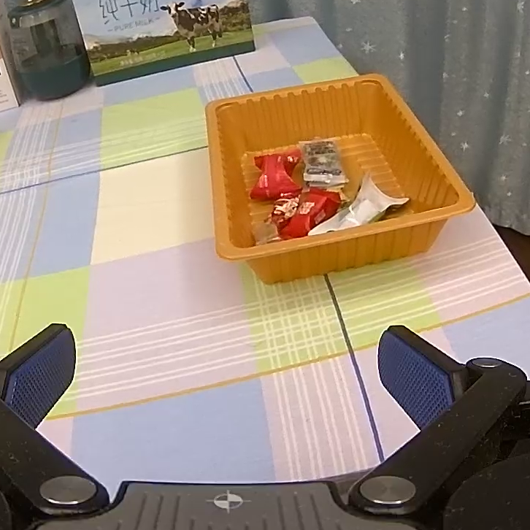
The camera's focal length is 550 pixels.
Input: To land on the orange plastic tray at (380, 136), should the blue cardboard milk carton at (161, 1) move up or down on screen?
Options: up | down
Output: down
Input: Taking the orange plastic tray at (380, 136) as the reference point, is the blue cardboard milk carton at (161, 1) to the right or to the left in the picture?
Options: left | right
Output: left
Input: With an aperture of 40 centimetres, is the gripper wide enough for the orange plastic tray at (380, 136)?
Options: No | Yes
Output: Yes
